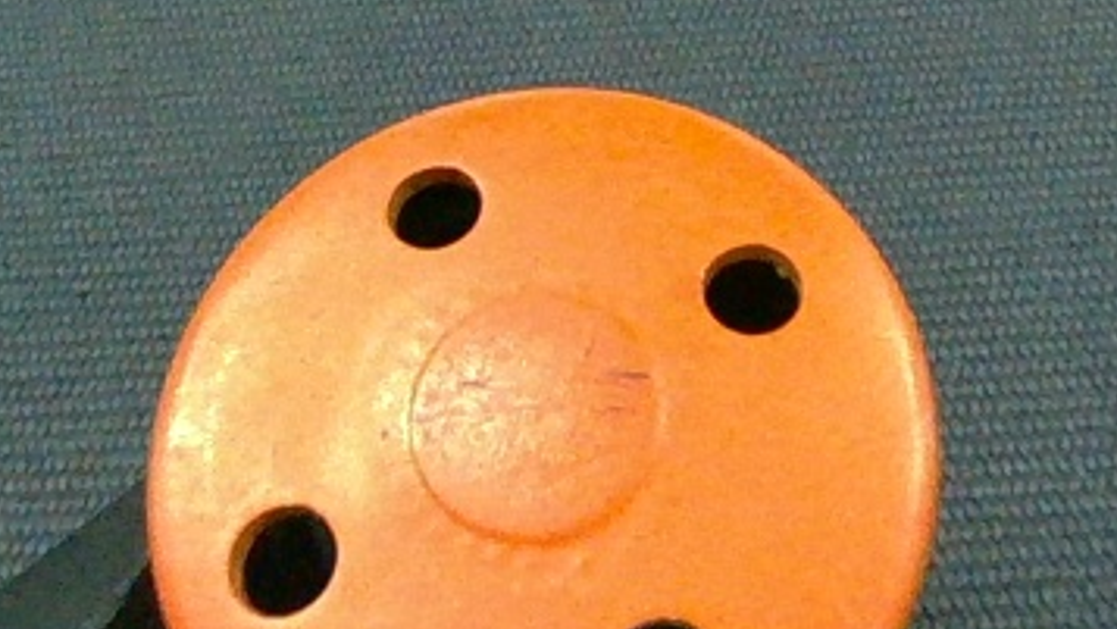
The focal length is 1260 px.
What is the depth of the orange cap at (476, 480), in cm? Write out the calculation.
Actual size ≈ 4.5 cm
Edge pixels: (151, 480), (937, 480)
Size in the image = 937 − 151 = 786 px
Depth = focal length × actual size ÷ size in the image = 1260 × 4.5 ÷ 786 = 7.2 cm
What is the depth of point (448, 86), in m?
0.182
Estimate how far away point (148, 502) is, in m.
0.074
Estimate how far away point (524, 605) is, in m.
0.067
